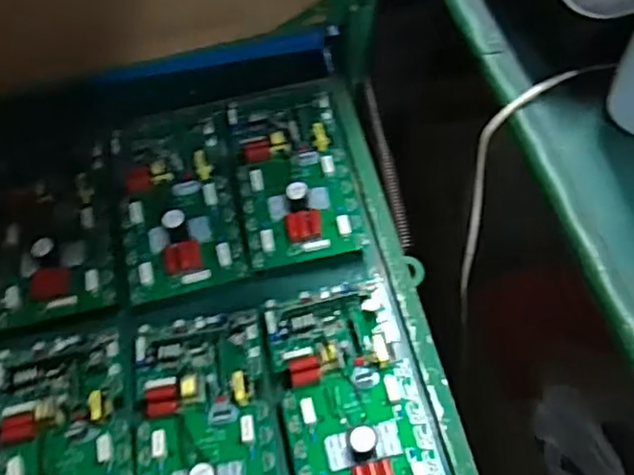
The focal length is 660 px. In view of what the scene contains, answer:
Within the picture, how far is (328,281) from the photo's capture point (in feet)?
2.326

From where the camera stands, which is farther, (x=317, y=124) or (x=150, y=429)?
(x=317, y=124)

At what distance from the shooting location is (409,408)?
2.044 ft

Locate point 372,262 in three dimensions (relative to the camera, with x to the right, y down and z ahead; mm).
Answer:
(59, 27, 709)

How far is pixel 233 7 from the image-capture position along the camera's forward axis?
0.641m

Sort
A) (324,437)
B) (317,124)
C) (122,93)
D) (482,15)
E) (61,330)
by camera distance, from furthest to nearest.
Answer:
(122,93) → (317,124) → (61,330) → (324,437) → (482,15)

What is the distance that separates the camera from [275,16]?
66.5 cm

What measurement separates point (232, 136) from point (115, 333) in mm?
264

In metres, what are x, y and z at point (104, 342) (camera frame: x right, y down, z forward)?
(-0.210, 0.103, 0.655)

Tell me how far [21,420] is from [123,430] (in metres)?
0.094

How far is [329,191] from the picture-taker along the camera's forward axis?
0.732 metres

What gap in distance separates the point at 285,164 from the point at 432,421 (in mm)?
318

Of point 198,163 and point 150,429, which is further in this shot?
point 198,163

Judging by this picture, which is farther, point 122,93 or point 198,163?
point 122,93

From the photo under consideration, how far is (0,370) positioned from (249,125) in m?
0.371

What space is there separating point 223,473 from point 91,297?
0.226 metres

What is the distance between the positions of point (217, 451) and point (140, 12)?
0.410 metres

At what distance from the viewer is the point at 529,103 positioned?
49.8 centimetres

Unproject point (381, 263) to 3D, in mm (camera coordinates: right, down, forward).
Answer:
(68, 28, 706)

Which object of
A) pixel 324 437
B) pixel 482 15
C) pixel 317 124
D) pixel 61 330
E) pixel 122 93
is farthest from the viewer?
pixel 122 93

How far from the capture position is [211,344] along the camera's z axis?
0.651m

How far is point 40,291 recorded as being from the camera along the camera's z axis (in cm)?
66.5

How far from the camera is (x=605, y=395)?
1.782 ft
